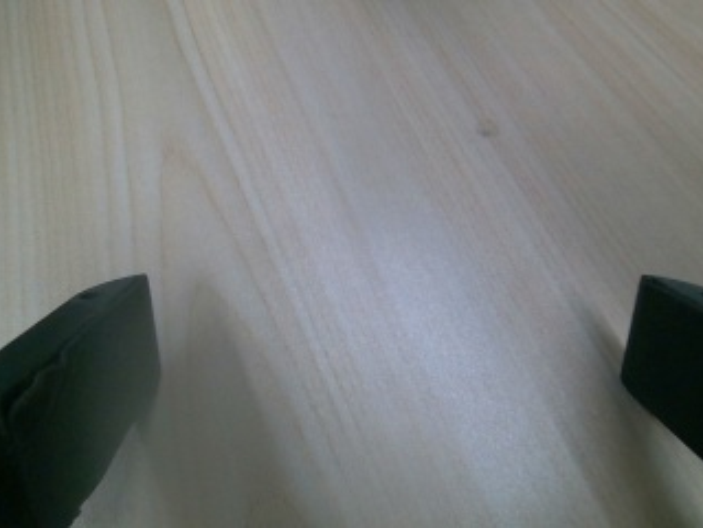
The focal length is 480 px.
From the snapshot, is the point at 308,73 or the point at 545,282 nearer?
the point at 545,282

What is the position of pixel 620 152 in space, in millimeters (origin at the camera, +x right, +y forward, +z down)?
(70, 124, -29)

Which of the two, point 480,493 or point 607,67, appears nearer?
point 480,493

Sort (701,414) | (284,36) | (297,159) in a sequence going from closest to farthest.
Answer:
(701,414) → (297,159) → (284,36)

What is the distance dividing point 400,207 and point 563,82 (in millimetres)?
64

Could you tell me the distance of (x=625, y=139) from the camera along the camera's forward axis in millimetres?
126

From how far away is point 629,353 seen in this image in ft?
0.280

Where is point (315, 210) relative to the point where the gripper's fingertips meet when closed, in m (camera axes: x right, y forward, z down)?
(-0.016, 0.002, -0.019)

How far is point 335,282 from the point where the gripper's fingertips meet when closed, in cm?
1.3

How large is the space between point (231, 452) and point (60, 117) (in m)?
0.100

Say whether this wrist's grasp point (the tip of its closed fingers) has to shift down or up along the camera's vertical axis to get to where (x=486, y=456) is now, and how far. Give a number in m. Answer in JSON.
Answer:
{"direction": "down", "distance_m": 0.030}

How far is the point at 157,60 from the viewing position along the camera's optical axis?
13.7 cm

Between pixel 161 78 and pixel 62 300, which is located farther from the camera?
pixel 161 78

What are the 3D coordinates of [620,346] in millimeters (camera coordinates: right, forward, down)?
(56, 100, 17)

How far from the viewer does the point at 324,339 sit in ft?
0.329

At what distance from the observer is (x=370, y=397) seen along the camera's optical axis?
3.74 inches

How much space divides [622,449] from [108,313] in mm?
94

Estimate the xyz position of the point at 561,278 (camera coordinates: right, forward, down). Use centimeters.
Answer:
(4.7, 10.7, 0.3)

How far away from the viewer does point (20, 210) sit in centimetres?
11.4

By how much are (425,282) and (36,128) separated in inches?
4.31

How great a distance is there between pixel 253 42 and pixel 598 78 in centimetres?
10.0

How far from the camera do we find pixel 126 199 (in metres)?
0.115

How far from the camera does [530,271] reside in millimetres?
108

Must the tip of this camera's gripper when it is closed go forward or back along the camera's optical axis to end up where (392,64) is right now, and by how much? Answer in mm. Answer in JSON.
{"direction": "forward", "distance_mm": 25}

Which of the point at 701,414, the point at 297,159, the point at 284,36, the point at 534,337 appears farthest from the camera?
the point at 284,36

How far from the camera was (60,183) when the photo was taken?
0.117 metres
